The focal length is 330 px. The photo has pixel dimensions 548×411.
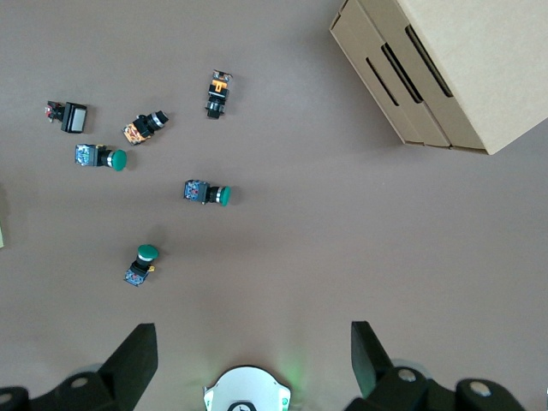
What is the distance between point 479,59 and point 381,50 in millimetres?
133

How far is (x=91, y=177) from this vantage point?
0.62 meters

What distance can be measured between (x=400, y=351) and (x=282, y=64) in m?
0.63

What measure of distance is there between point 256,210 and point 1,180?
481 millimetres

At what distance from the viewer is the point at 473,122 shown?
0.35 metres

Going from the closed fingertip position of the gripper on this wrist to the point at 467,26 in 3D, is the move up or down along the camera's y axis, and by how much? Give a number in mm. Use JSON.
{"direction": "up", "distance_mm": 242}

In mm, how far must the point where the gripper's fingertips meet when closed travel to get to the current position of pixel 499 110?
349

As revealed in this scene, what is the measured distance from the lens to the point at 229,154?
60.9cm

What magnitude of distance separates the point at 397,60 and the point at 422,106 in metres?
0.07

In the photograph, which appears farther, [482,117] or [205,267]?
[205,267]

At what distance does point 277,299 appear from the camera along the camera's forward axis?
678 millimetres

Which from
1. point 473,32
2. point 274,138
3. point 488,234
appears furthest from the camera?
point 488,234

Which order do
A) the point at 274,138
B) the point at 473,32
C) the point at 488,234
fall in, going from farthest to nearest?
the point at 488,234, the point at 274,138, the point at 473,32

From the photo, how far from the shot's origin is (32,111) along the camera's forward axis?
0.59 meters

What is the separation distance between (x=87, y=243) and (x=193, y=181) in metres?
0.26

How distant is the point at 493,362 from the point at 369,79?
663 millimetres

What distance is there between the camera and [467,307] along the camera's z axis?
68.7cm

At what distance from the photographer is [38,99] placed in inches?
22.94

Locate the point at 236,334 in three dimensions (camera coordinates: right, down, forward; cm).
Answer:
(-8.3, 26.9, 69.6)

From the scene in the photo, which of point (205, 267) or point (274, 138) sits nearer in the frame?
point (274, 138)

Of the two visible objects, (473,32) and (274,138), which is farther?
(274,138)

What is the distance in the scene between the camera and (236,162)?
2.010ft

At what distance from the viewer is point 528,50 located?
335mm

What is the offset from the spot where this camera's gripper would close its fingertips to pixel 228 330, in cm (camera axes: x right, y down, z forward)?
(-9.0, 20.1, 53.1)

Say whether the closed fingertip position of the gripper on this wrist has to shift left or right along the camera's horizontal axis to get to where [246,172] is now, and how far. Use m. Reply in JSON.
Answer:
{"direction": "left", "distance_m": 0.045}

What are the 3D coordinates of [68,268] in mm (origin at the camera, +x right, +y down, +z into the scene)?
(-415, 123, 658)

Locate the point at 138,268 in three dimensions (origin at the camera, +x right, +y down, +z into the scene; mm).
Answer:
(-263, 118, 631)
